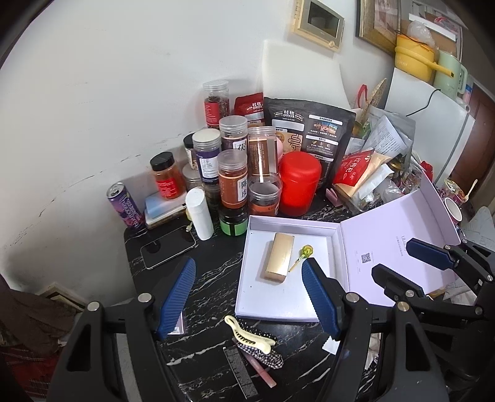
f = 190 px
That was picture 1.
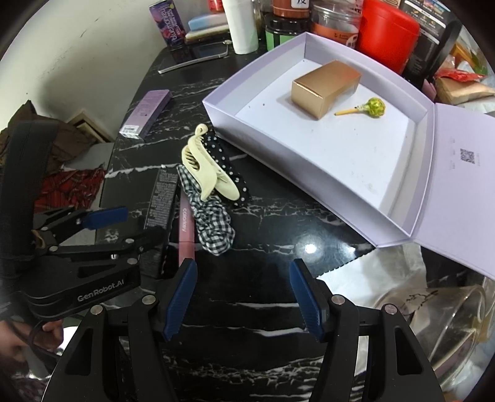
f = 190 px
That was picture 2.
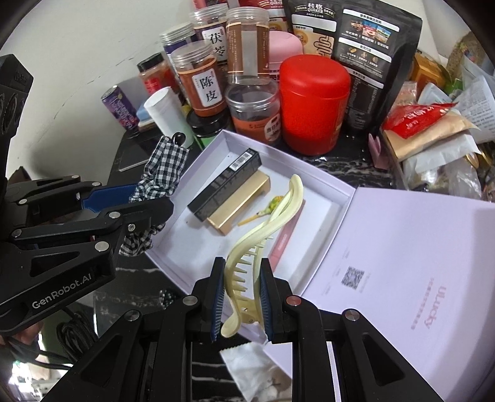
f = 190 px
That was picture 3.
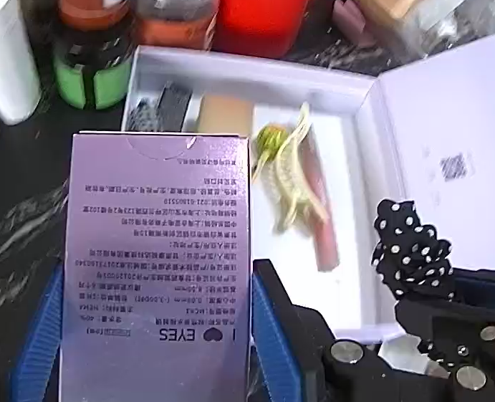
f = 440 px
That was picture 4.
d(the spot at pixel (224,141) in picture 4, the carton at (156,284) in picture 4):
4.3 cm
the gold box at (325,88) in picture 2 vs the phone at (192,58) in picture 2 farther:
the phone
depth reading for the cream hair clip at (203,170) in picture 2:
15.4 cm
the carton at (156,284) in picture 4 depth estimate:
11.0 cm
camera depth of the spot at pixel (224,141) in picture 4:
12.1 cm
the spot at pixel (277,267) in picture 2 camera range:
16.8 cm
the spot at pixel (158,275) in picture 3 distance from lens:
27.0 cm
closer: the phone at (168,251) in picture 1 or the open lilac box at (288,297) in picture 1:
the open lilac box
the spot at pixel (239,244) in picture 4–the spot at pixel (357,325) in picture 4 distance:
25.2 cm
